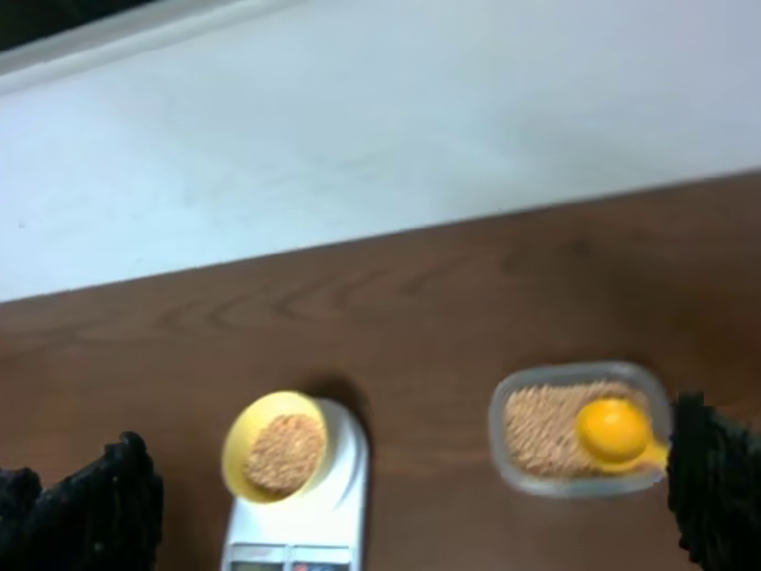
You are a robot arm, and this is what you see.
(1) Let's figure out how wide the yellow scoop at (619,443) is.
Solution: Approximately 66 mm
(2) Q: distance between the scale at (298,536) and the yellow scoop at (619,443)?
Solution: Approximately 339 mm
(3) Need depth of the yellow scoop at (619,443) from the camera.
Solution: Approximately 473 mm
